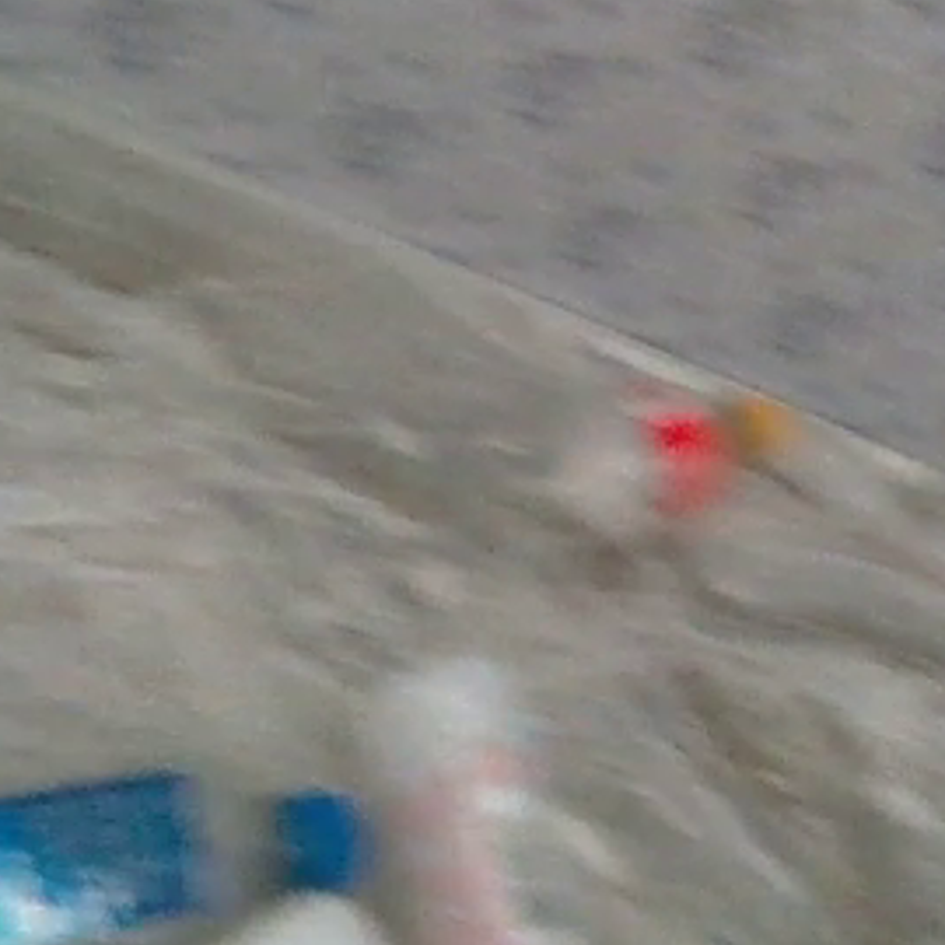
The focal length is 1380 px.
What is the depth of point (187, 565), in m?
0.49
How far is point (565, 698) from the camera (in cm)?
52.7
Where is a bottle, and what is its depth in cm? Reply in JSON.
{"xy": [89, 859], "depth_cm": 36.1}
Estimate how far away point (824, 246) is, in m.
0.65
